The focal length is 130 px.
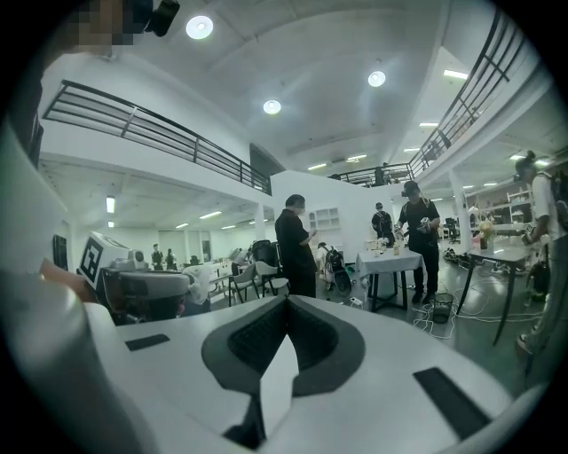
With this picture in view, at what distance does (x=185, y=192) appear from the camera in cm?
335.2

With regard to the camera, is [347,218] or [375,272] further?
[347,218]

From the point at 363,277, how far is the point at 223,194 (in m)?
3.861

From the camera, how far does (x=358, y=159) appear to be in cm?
872.1

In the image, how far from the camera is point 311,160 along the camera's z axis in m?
8.873

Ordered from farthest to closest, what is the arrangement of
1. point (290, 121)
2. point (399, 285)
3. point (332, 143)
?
point (332, 143), point (290, 121), point (399, 285)

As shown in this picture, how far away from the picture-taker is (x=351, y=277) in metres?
3.564

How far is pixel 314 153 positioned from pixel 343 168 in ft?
9.347

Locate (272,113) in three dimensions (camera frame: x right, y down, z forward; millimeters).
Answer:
(-426, -4010, 3888)

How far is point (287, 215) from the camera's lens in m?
1.579

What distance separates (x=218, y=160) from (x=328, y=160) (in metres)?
8.289

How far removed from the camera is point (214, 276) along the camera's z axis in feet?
10.185

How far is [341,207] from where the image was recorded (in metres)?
4.682

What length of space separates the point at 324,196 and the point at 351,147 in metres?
5.855

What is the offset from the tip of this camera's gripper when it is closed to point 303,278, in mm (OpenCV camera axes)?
(221, 567, 1416)

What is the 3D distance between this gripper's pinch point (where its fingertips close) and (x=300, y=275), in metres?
1.517

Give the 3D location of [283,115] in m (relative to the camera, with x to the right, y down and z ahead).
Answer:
(-0.065, -4.987, 5.015)

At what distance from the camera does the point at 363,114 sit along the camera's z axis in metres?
5.042

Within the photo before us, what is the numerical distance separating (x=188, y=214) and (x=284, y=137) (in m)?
5.960

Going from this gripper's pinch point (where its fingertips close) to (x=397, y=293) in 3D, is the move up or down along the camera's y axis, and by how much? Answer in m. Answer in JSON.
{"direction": "down", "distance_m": 1.204}

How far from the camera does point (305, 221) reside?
16.505 feet

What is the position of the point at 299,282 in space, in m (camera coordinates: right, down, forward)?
(0.174, 0.669, 1.533)

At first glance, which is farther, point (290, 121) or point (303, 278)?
point (290, 121)

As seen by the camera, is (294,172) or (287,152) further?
(287,152)

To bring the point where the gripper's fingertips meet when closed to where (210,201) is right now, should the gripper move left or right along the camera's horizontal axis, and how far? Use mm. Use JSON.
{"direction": "left", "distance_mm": 2580}

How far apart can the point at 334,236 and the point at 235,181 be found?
12.553 feet

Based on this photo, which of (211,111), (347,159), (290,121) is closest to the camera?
(211,111)
